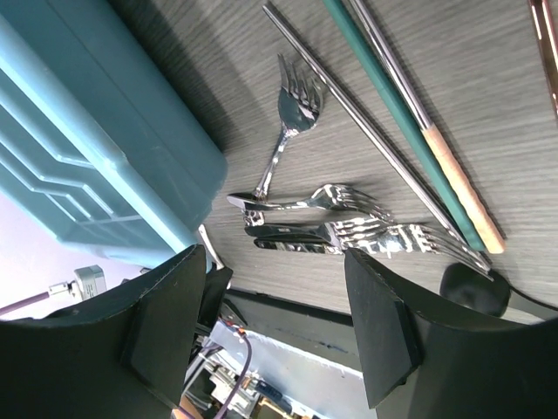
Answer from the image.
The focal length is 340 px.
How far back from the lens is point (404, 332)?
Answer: 7.7cm
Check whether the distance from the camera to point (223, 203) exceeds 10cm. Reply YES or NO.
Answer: YES
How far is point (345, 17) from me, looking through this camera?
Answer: 14.1cm
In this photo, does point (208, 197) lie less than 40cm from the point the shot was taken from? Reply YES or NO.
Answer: YES
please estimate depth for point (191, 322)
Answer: 12.4cm
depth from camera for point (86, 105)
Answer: 16.4cm
